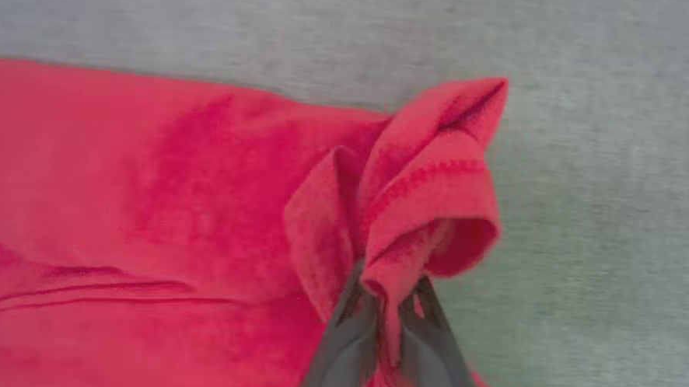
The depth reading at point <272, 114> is 14.0 cm.
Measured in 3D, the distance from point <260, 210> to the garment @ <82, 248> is 6.4 cm.
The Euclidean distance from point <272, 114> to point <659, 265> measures 14.6 cm.
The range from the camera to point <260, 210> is 14.1 cm.
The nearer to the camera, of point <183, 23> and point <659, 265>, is point <659, 265>.
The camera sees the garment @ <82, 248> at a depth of 14.4 cm.
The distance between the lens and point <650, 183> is 12.5 cm.
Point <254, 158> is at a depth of 14.1 cm.
